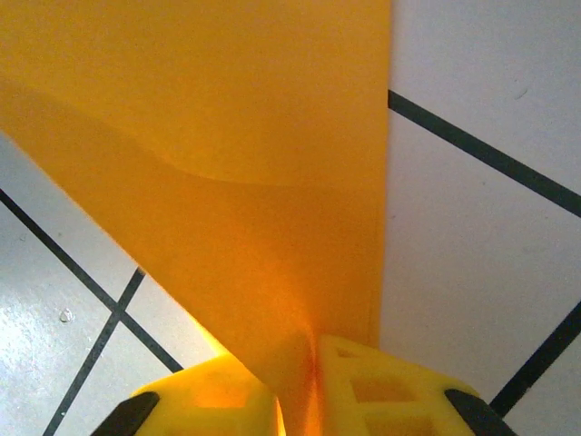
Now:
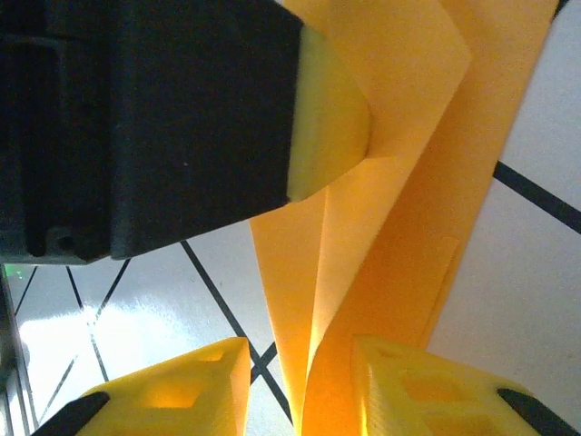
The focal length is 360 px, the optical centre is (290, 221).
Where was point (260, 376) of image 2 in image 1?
[119, 323]
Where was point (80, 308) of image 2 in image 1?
out of view
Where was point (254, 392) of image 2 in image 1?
[116, 341]
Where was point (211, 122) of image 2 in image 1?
out of view
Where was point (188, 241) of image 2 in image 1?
[9, 194]
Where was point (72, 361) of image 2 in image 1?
out of view
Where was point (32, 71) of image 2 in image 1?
out of view
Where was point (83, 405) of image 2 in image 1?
on the gripper
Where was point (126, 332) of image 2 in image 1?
out of view
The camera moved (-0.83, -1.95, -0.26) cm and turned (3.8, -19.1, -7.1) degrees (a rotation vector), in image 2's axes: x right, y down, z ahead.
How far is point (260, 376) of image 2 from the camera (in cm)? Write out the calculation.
In image 1: (119, 323)
Lens distortion: small
Without the rotation = (119, 323) rotated by (-3.8, 19.1, 7.1) degrees = (237, 325)
Shift in y = 325 - 376 = -51 px
Pixels from centre = 325 - 221 = 104 px
Depth = (focal length · move down - pixels from centre · move ahead) / shift = (360 · (-1.95) - 104 · (-0.26)) / (-51) = (-702 - (-27.04)) / (-51) = -674.96 / (-51) = 13.2 cm
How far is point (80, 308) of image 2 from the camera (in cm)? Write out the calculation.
In image 1: out of view, so can't triangulate
Depth by eye ≈ 23.0 cm
